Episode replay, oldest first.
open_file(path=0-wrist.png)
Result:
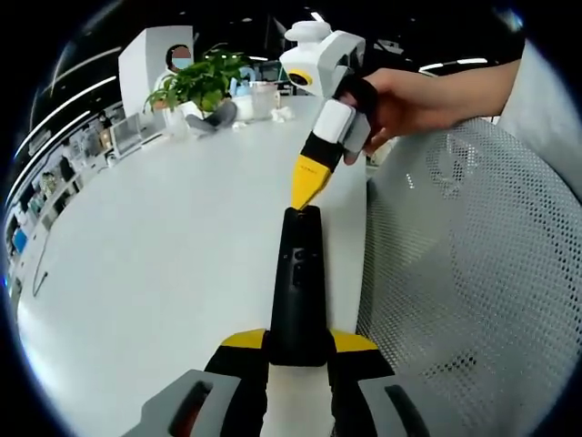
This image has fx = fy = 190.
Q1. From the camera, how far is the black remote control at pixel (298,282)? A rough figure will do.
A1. Depth: 5 inches.

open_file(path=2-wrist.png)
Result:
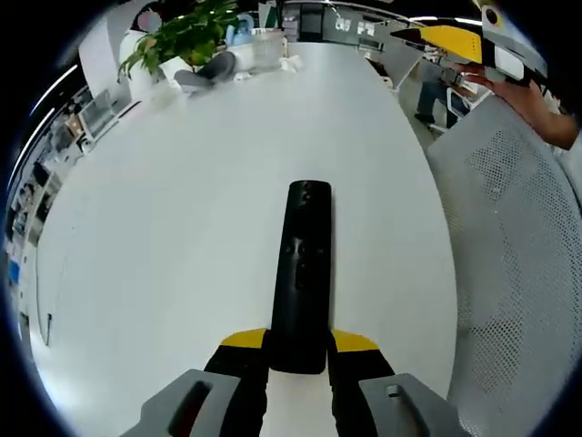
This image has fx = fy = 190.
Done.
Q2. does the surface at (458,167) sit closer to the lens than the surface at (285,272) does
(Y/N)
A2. N

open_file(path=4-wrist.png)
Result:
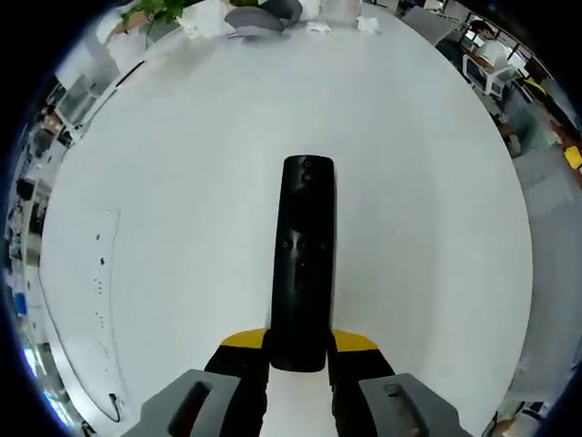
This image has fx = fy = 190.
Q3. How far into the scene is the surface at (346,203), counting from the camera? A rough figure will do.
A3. Roughly 5 inches from the viewpoint.

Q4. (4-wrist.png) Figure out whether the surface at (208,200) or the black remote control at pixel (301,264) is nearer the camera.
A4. The black remote control at pixel (301,264) is closest.

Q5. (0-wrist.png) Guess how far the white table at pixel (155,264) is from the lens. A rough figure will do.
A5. I'd say 6 inches.

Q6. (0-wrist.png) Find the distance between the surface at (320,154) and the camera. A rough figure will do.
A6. I'd estimate 5 inches.

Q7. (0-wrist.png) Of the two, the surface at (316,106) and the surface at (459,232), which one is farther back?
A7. The surface at (316,106), by depth.

